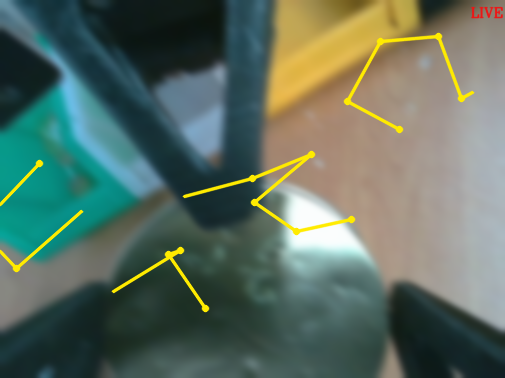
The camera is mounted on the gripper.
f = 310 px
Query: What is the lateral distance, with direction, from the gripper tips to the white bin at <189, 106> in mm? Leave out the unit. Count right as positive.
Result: -57
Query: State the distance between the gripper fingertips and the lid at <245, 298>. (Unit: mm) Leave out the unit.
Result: 11
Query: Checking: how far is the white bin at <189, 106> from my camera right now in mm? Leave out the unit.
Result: 283
